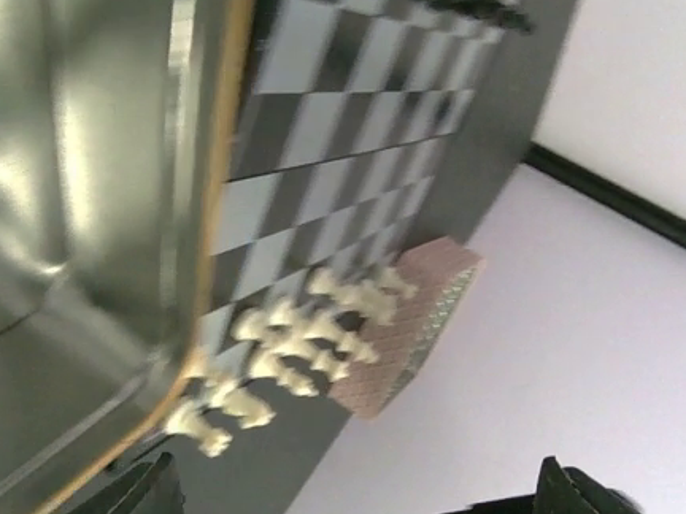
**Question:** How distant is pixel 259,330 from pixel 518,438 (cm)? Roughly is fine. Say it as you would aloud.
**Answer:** Sixty-four centimetres

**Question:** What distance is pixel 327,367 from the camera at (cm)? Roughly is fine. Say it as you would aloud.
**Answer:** Thirty-four centimetres

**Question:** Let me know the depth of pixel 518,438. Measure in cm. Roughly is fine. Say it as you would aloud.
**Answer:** Eighty-three centimetres

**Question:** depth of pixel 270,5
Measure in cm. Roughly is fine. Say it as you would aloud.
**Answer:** Nineteen centimetres

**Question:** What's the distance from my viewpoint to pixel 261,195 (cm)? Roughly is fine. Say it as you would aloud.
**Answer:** Twenty-four centimetres

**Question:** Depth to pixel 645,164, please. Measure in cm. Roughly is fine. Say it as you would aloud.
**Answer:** Eighty-five centimetres

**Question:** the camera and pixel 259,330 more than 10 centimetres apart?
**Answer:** Yes

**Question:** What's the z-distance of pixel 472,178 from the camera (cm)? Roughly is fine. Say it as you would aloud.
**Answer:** Sixty-seven centimetres

